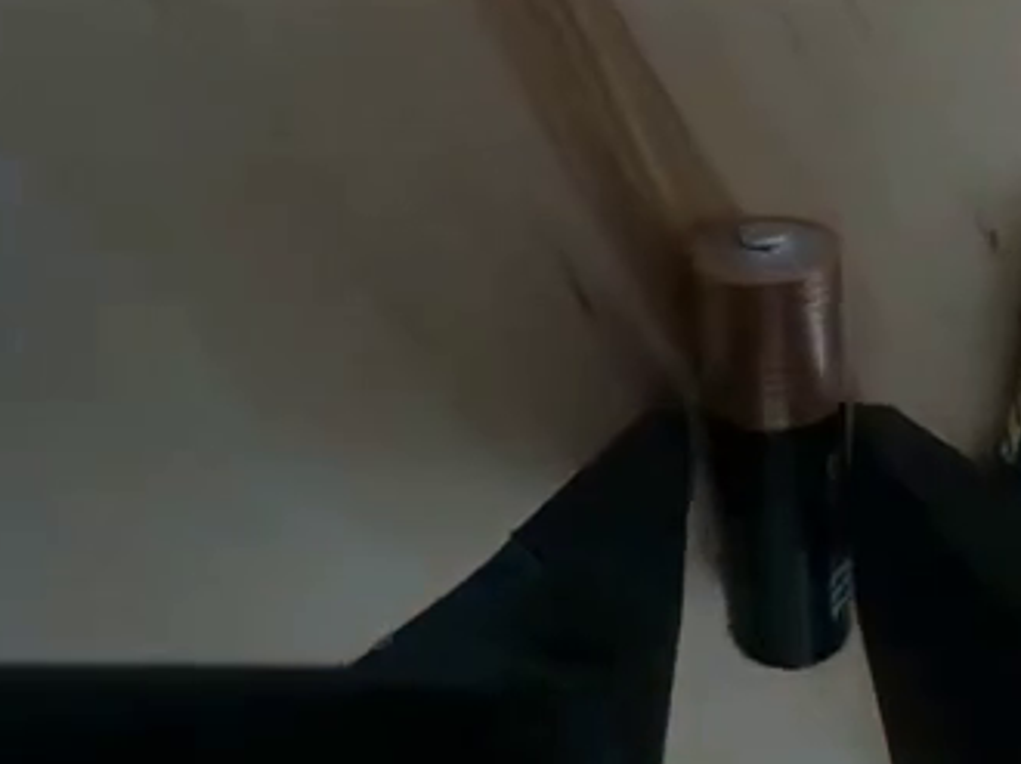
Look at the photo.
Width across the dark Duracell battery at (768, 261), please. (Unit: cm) 1.3 cm, roughly.
